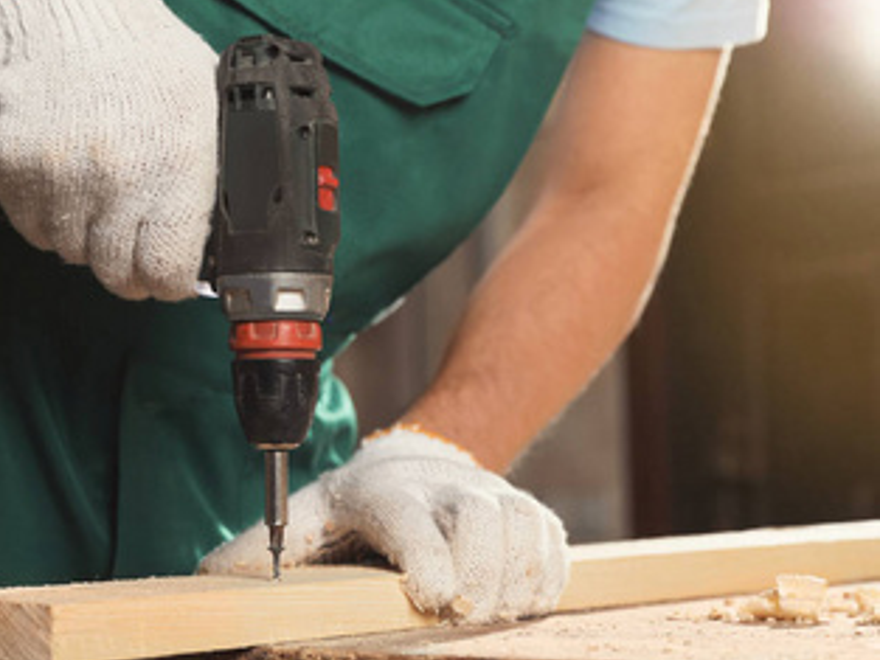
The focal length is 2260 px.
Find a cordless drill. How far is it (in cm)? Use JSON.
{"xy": [276, 242], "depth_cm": 93.4}
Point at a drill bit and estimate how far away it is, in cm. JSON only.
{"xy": [276, 504], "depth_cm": 97.3}
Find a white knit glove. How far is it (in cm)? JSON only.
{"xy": [423, 529], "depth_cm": 97.2}
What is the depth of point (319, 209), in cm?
94.8
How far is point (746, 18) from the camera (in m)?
1.29
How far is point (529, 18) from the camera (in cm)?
118.3
